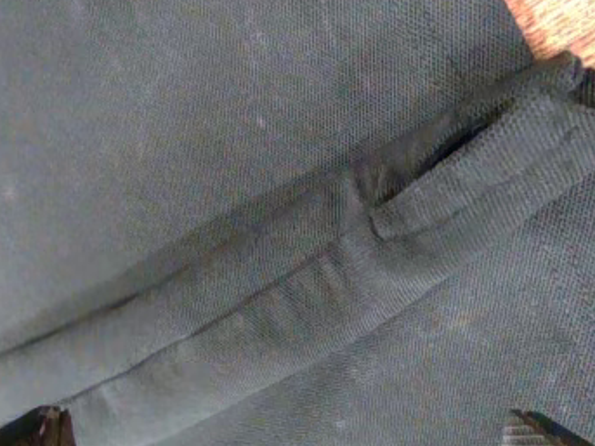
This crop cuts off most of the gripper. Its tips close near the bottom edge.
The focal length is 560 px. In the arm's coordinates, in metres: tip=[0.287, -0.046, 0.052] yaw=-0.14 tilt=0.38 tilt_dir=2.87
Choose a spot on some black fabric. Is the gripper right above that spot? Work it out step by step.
Black fabric: at (176, 176)
Going straight down, the gripper lands at: (377, 276)
Offset right in the image ≈ -0.061 m
Offset up in the image ≈ 0.021 m
Image right, in the arm's axes = (cos(yaw), sin(yaw)) = (cos(-0.14), sin(-0.14)) = (0.990, -0.140)
Image up, in the arm's axes = (-sin(yaw), cos(yaw)) = (0.140, 0.990)
Move = offset right × image right + offset up × image up = -0.061 × (0.990, -0.140) + 0.021 × (0.140, 0.990) = (-0.057, 0.029) m
Target = tip + move = (0.287, -0.046) + (-0.057, 0.029) = (0.230, -0.017) m
Length of the move = √((-0.057)² + 0.029²) = 0.064 m
Lined up (within 0.02 m)? 0.064 ≥ 0.02, so no
